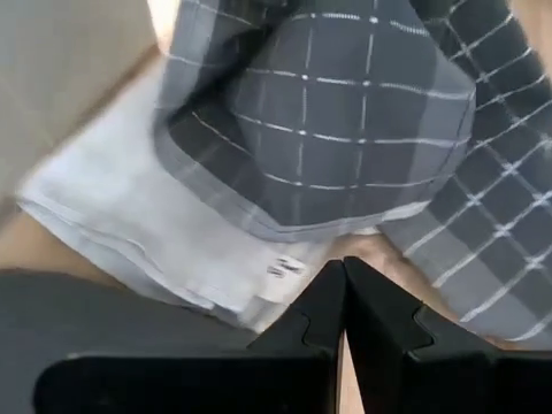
- larger camera distance the spot at pixel (492,173) or the spot at pixel (110,60): the spot at pixel (110,60)
- the spot at pixel (98,291) z distance from camera: 23.2 cm
- the spot at pixel (485,199) distance from viewpoint: 27.1 cm
- distance from camera to the spot at pixel (397,376): 6.0 cm
- the spot at pixel (62,168) depth: 27.6 cm
- line length the spot at pixel (492,173) to the spot at pixel (110,60): 31.7 cm
- the spot at pixel (409,85) z distance from camera: 19.1 cm
- line length the spot at pixel (397,376) to the spot at pixel (98,291): 21.3 cm
